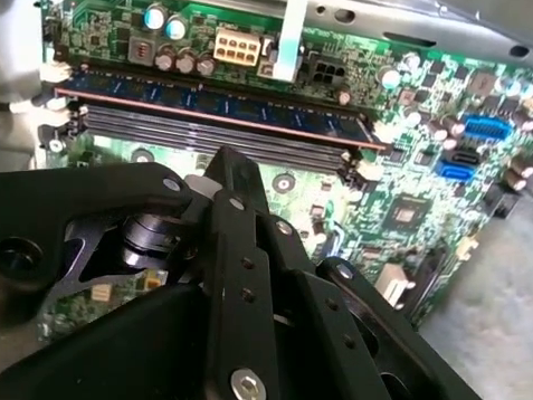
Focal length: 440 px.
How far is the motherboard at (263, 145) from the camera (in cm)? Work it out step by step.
Actual size ≈ 23.2 cm
Edges: (67, 99), (515, 206)
Apparent size = √((515 − 67)² + (206 − 99)²) = 461 px
Depth = focal length × actual size / apparent size = 440 × 23.2 / 461 = 22.1 cm
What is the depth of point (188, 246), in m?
0.111
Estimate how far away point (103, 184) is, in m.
0.097
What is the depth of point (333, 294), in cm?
9.5
